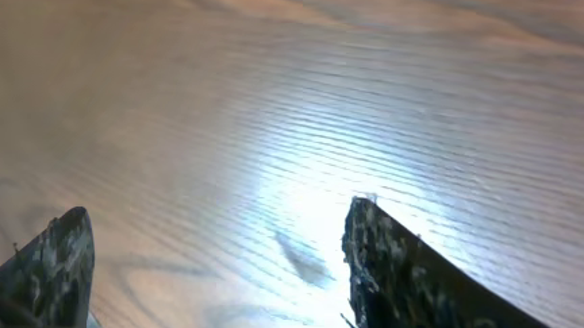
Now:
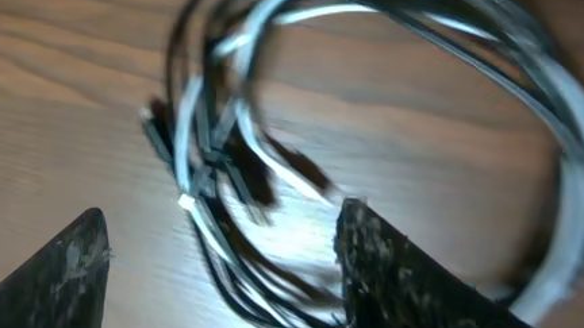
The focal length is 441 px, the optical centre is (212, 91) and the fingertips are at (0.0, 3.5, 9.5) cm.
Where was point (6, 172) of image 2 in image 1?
[220, 93]
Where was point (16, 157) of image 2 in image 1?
[235, 78]
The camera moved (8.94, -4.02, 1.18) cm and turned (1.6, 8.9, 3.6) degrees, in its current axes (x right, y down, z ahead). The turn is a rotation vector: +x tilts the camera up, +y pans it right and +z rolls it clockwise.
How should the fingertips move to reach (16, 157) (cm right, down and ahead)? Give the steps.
In image 1: (235, 78)
Lens distortion: small
Corrected for the turn = (235, 78) rotated by (-1.6, -8.9, -3.6) degrees = (166, 91)
Shift in x = 166 - 16 = 150 px
Pixels from centre = 166 - 212 = -46 px
Depth = (focal length * move right - pixels from centre * move ahead) / shift = (441 * 8.94 - (-46) * 1.18) / 150 = (3942.54 - (-54.28)) / 150 = 3996.82 / 150 = 26.6 cm
Right of the camera = (x - centre x) * depth / focal length = (16 - 212) * 26.6 / 441 = -11.8 cm
Down from the camera = (y - centre y) * depth / focal length = (157 - 91) * 26.6 / 441 = 4.0 cm
From the fingertips = (right, down, depth) - fingertips = (-11.8, 4.0, 26.6) - (0.0, 3.5, 9.5) = (-11.8, 0.5, 17.1) cm
Would closing now pinch that exact spot? no
